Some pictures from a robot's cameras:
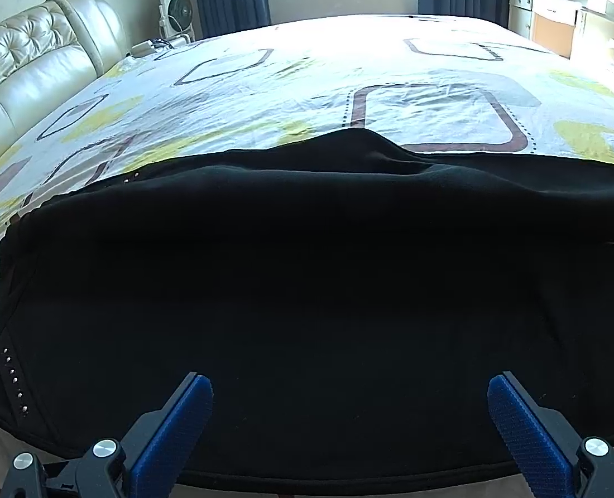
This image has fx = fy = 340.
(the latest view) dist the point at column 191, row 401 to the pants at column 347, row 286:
0.13 m.
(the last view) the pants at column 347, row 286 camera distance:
0.20 m.
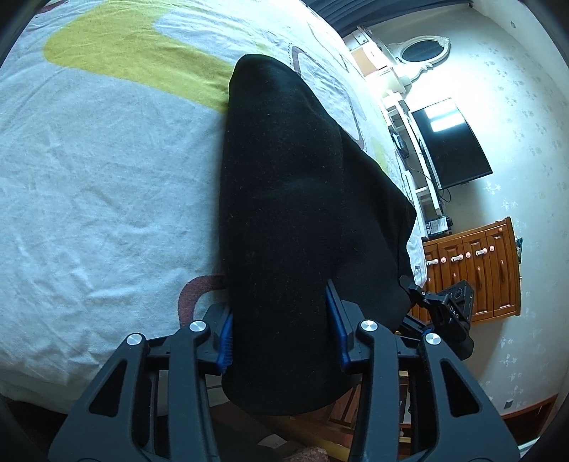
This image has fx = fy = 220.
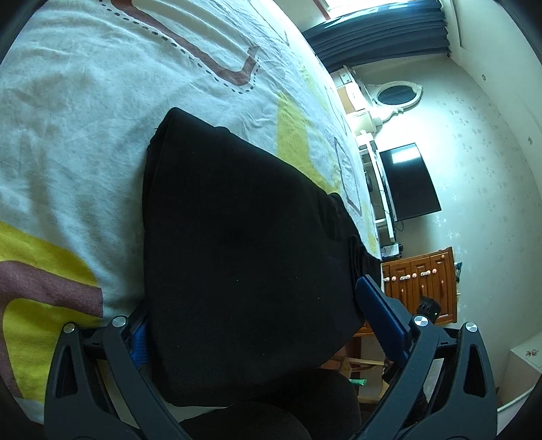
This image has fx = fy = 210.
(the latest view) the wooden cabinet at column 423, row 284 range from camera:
1.32 m.
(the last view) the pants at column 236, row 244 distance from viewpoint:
0.11 m.
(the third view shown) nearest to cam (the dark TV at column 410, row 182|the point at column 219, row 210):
The point at column 219, row 210.
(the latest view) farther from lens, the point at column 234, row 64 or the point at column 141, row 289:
The point at column 234, row 64.
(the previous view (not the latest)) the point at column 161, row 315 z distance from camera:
0.09 m.
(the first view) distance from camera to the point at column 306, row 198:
0.23 m.
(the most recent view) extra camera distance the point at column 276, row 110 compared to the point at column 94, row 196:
0.18 m.
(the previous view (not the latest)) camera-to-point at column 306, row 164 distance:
0.12 m.
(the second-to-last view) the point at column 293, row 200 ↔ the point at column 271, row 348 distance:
0.07 m.
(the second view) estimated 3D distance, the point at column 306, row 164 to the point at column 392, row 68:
2.44 m.
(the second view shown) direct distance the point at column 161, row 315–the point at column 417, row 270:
0.61 m.
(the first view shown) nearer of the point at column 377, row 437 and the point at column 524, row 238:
The point at column 377, row 437.
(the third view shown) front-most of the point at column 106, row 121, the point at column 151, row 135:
The point at column 106, row 121.
